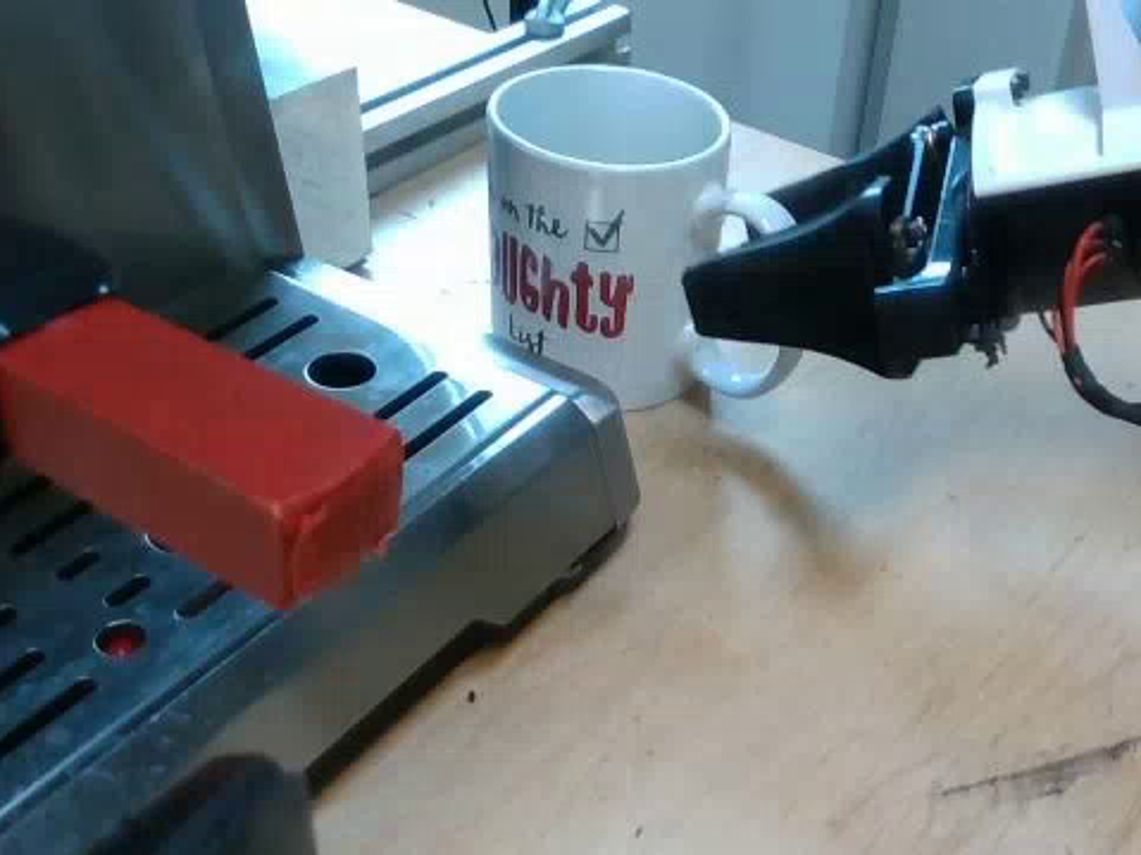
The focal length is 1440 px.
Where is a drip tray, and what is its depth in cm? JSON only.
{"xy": [129, 668], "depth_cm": 32.0}
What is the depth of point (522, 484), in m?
0.40
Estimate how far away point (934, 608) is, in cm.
45.1
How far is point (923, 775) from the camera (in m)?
0.40
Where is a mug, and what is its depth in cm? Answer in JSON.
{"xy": [610, 196], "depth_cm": 45.6}
